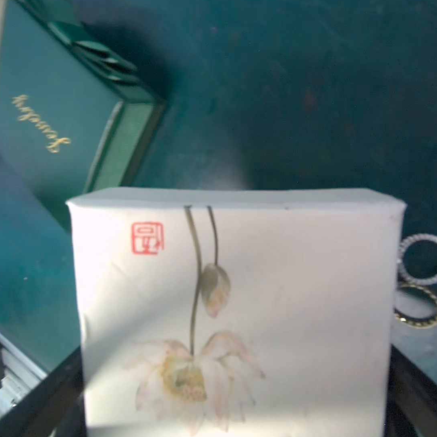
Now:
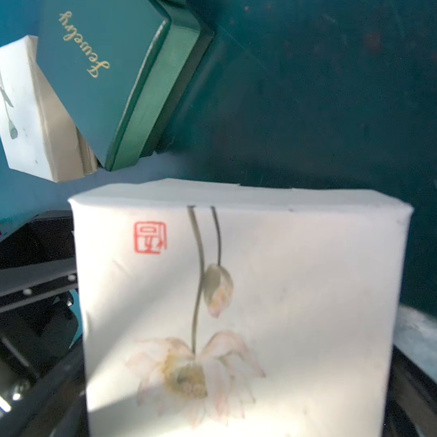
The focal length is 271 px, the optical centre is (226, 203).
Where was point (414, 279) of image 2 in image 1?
hidden
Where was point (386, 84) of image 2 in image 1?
[311, 140]
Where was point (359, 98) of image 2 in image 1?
[290, 144]
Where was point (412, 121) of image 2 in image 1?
[323, 175]
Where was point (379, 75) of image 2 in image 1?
[308, 132]
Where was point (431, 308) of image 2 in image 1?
hidden
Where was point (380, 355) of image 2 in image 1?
moved
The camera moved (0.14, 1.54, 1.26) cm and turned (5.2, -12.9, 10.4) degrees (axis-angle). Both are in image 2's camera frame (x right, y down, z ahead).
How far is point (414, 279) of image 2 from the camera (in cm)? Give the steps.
Match in image 1: hidden, so can't triangulate
Depth by eye ~ 10.3 cm
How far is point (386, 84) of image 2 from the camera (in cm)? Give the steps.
Match in image 1: (311, 140)
Lens distortion: small, but non-square pixels can throw off triangulation
Depth by eye ~ 9.4 cm
